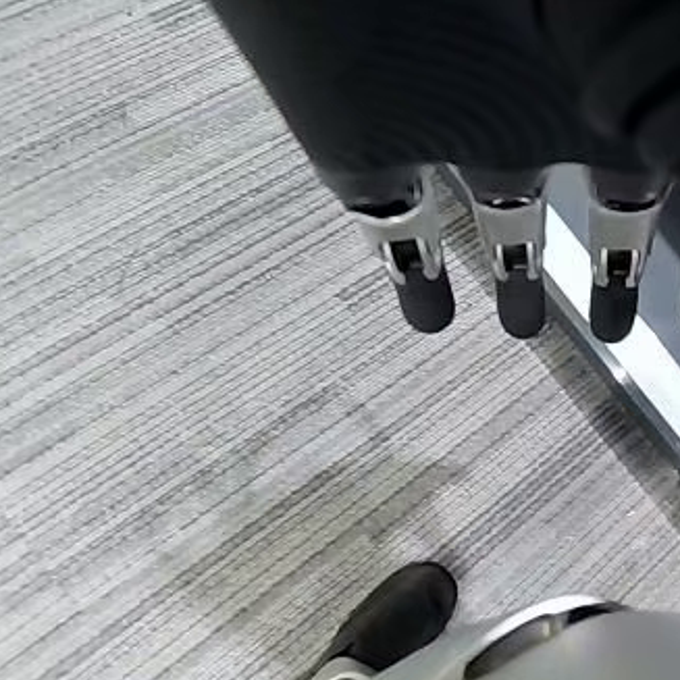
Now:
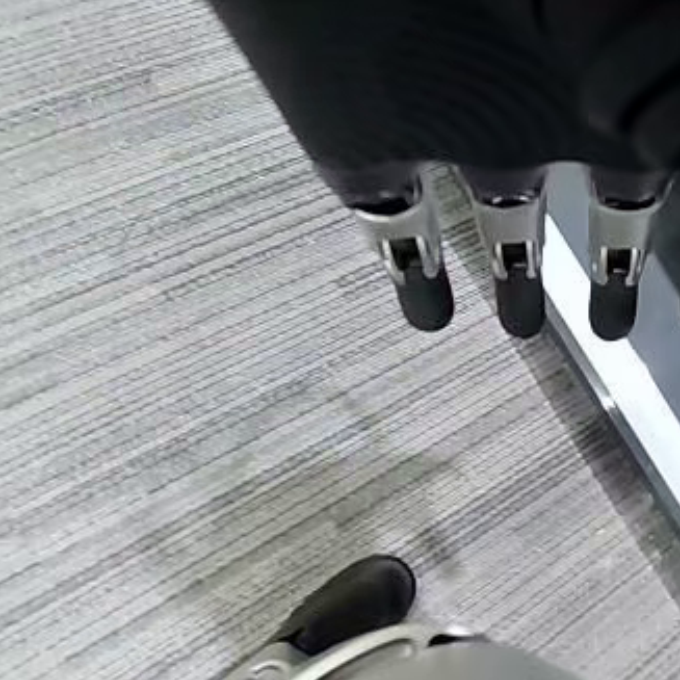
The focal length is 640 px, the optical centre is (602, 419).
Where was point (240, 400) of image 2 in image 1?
[260, 424]
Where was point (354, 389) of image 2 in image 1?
[371, 401]
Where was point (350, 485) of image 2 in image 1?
[379, 496]
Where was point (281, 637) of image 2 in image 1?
[335, 653]
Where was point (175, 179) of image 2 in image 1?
[165, 211]
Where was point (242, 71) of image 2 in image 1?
[218, 92]
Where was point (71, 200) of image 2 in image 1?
[64, 245]
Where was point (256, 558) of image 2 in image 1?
[296, 579]
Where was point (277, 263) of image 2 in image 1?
[277, 283]
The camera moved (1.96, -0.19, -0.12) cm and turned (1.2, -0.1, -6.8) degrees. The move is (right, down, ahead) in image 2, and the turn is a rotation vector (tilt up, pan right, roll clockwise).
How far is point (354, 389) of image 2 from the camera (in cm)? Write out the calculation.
In image 1: (371, 401)
Lens distortion: small
Corrected for the turn = (371, 401) rotated by (-1.2, 0.1, 6.8) degrees = (375, 387)
Shift in x = 375 - 354 = 21 px
Pixels from centre = 375 - 602 = -227 px
Depth = (focal length * move right - pixels from centre * move ahead) / shift = (640 * 1.96 - (-227) * (-0.12)) / 21 = (1254.4 - 27.24) / 21 = 1227.16 / 21 = 58.4 cm
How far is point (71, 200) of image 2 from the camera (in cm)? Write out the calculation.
In image 1: (64, 245)
Lens distortion: small
Corrected for the turn = (64, 245) rotated by (-1.2, 0.1, 6.8) degrees = (93, 198)
Shift in x = 93 - 71 = 22 px
Pixels from centre = 93 - 602 = -509 px
Depth = (focal length * move right - pixels from centre * move ahead) / shift = (640 * 1.96 - (-509) * (-0.12)) / 22 = (1254.4 - 61.08) / 22 = 1193.32 / 22 = 54.2 cm
